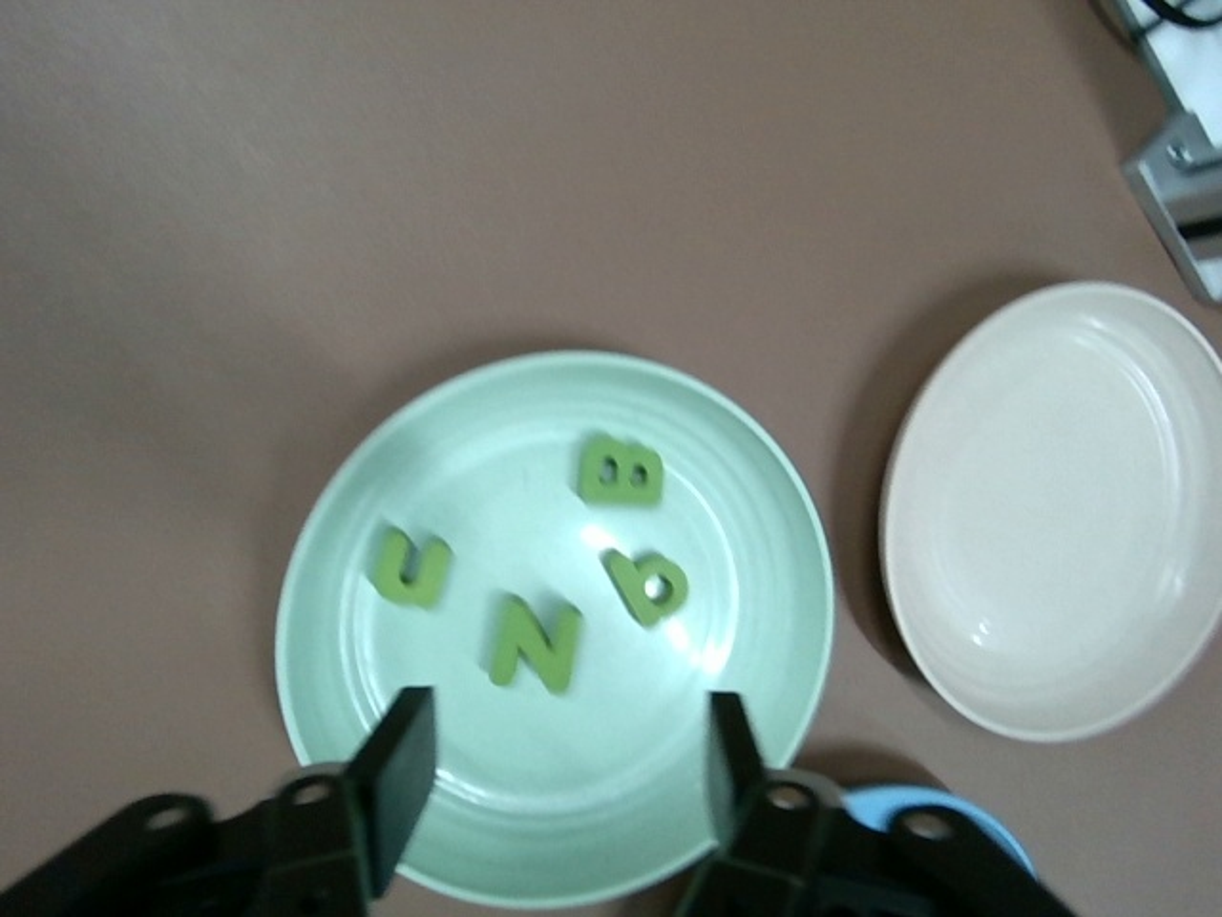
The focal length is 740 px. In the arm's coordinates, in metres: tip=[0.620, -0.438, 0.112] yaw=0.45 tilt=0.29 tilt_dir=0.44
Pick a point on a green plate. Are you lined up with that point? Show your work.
Green plate: at (753, 480)
Spot straight below the gripper: (501, 614)
Offset right in the image ~ 0.095 m
Offset up in the image ~ 0.045 m
Image right, in the arm's axes = (cos(yaw), sin(yaw)) = (cos(0.45), sin(0.45)) = (0.900, 0.435)
Image up, in the arm's axes = (-sin(yaw), cos(yaw)) = (-0.435, 0.900)
Move = offset right * image right + offset up * image up = 0.095 * (0.900, 0.435) + 0.045 * (-0.435, 0.900) = (0.066, 0.082) m
Target = tip + move = (0.620, -0.438) + (0.066, 0.082) = (0.686, -0.356) m
Distance to move = sqrt(0.066**2 + 0.082**2) = 0.105 m
Lined up (within 0.02 m)? 0.105 >= 0.02, so no
